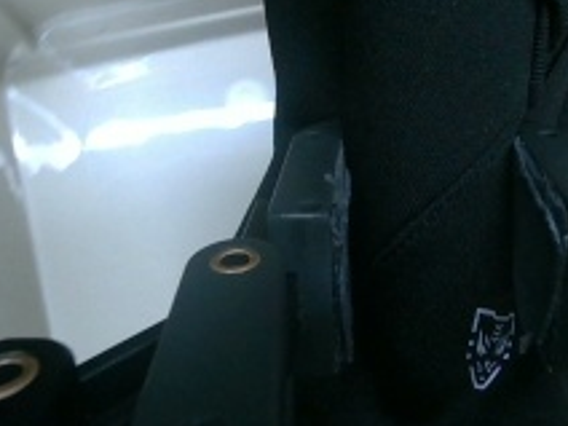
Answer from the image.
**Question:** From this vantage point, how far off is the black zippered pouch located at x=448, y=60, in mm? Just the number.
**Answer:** 84

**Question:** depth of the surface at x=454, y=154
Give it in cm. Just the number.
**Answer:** 8.7

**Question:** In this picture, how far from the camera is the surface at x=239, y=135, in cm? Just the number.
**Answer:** 23.3

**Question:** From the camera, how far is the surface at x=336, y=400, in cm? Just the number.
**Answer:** 9.5

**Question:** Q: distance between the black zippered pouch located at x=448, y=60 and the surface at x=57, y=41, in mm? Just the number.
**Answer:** 196

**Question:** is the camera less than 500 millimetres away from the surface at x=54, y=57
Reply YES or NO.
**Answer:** YES

